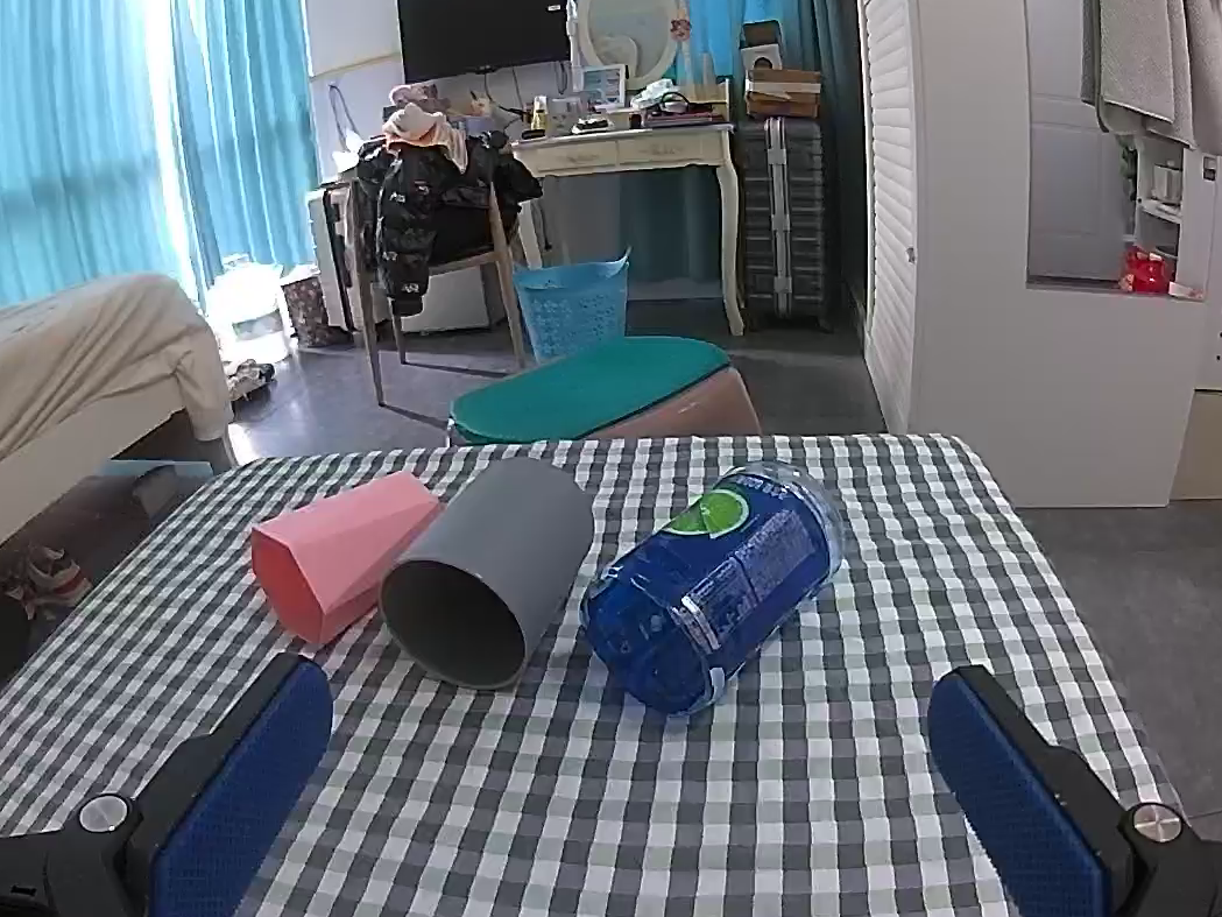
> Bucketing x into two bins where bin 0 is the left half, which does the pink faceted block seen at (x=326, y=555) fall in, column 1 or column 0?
column 0
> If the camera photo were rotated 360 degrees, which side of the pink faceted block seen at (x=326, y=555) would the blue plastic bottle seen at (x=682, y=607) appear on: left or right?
right
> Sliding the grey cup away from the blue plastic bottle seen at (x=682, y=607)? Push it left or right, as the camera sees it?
left
